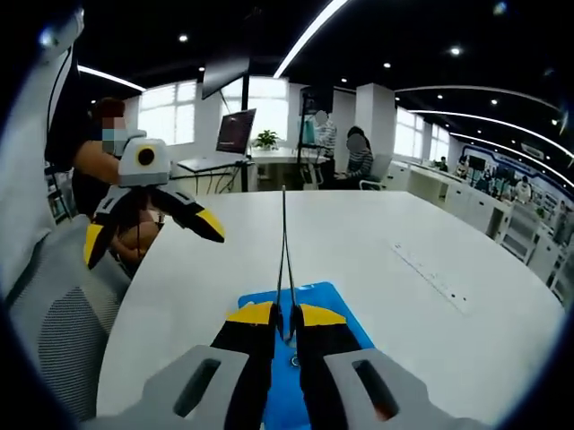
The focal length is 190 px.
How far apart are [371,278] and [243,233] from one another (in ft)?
1.00

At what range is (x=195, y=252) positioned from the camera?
0.36 metres

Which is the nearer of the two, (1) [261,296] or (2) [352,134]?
(1) [261,296]

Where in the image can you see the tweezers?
(284,246)

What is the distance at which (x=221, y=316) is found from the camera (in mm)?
229

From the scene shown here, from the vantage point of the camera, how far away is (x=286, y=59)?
2.51 meters

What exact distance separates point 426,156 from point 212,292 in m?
6.71

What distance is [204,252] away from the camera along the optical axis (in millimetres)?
368

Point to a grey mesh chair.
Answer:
(53,349)

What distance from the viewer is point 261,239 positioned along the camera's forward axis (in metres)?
0.43

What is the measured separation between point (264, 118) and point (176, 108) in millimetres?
2179

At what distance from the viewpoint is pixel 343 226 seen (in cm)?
51.6

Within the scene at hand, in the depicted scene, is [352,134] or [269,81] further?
[269,81]

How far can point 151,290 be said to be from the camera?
9.58 inches

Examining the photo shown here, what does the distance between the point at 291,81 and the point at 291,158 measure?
2990 mm

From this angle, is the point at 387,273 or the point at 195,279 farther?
the point at 387,273

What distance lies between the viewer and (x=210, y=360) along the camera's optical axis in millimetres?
49

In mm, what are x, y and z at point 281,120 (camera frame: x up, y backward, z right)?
(2292, -3987, -159)

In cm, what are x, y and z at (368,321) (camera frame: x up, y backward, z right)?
(-14.9, -22.9, 11.7)
